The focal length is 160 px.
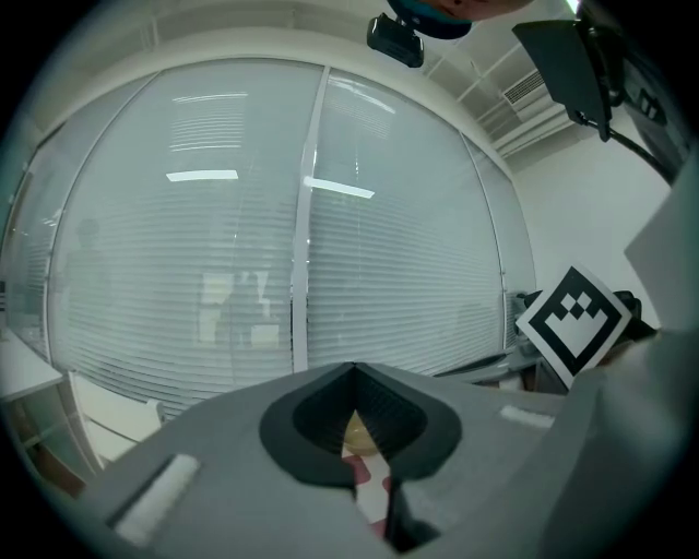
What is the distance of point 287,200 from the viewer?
394mm

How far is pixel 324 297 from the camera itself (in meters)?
0.41

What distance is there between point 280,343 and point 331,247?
0.27 meters

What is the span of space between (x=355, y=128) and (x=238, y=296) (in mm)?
719

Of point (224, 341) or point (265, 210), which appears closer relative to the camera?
point (224, 341)

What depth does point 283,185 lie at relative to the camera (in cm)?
39.3

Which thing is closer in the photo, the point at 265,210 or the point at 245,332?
the point at 245,332

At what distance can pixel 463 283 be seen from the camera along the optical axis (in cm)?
60.7

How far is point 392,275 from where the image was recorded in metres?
0.49

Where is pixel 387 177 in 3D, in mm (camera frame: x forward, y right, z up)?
(530, 131, 368)

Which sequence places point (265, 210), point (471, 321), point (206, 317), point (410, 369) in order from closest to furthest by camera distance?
point (206, 317) → point (265, 210) → point (410, 369) → point (471, 321)

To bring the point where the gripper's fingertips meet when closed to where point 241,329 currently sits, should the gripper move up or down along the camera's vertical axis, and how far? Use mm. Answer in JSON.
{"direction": "down", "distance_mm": 60}

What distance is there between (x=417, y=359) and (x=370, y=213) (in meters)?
0.49

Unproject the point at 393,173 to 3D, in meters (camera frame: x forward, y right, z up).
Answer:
(0.546, 0.161, 0.401)

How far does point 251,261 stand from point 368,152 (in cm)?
54.8

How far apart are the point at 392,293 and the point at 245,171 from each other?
0.55m

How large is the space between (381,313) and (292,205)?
0.38 metres

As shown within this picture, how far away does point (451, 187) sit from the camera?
26.49 inches

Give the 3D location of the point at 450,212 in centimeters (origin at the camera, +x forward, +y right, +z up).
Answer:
(63.4, 43.9, 29.7)

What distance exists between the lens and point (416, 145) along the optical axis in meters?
0.63

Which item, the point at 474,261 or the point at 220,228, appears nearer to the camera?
the point at 220,228

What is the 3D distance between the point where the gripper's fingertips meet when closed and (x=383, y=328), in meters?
0.37

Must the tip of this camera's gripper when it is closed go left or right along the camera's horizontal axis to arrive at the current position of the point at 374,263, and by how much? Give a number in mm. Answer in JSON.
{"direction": "right", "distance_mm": 59}

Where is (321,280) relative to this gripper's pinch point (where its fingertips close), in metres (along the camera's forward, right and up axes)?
(0.302, -0.082, 0.052)

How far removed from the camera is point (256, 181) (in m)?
0.37

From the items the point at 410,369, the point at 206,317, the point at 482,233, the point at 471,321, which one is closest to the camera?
the point at 206,317

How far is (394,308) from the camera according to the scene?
0.48m
